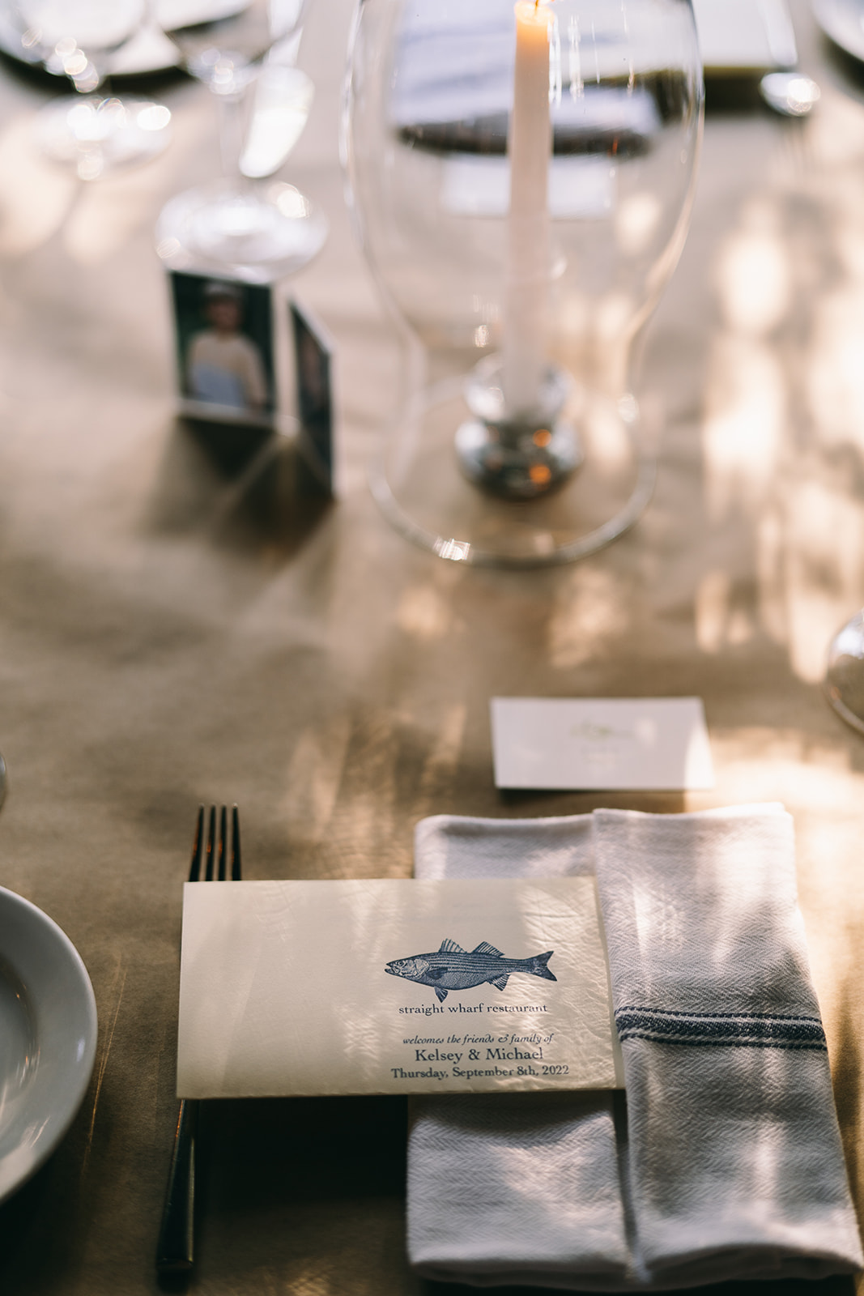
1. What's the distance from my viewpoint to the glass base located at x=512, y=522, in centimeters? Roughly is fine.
86
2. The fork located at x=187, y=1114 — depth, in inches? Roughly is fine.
25
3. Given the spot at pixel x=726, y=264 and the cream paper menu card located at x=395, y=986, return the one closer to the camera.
cream paper menu card located at x=395, y=986
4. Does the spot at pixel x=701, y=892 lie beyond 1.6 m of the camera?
No.
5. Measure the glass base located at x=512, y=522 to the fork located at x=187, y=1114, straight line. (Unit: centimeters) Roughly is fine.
35
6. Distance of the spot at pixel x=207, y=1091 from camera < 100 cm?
Yes.
